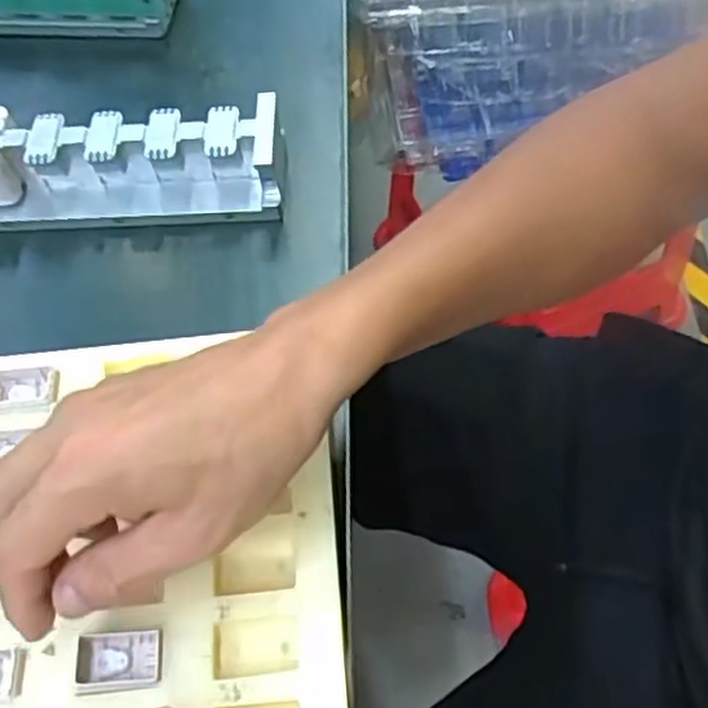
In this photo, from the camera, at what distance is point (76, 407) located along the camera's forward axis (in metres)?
0.28

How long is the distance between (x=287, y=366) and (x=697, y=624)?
26.6 cm

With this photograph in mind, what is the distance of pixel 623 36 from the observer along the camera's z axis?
65.0 cm

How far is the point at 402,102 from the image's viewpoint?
2.309 ft

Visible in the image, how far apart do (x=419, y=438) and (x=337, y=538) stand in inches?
7.56

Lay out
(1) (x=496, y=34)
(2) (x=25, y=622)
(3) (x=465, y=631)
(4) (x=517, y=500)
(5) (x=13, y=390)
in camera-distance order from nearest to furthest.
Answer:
(2) (x=25, y=622)
(5) (x=13, y=390)
(4) (x=517, y=500)
(1) (x=496, y=34)
(3) (x=465, y=631)

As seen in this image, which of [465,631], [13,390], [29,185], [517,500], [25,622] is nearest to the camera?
[25,622]

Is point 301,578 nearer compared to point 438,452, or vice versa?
point 301,578

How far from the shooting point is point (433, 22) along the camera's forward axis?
654 mm

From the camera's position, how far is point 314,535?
0.33 meters

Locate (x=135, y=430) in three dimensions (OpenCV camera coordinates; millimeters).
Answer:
(-75, 26, 267)

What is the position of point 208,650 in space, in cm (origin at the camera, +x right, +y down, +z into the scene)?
(-5.8, 11.9, 31.4)

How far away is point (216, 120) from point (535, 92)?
0.37m

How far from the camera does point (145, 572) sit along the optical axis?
0.904ft

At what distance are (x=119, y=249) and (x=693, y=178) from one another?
0.31 meters

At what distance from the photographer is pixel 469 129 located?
0.70m

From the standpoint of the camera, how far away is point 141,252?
1.484ft

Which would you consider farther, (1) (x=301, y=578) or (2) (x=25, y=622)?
(1) (x=301, y=578)

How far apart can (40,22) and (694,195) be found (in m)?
0.44

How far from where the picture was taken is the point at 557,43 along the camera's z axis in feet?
2.17

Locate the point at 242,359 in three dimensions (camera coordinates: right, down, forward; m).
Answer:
(-0.041, 0.002, 0.283)

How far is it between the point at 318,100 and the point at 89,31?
17.1cm
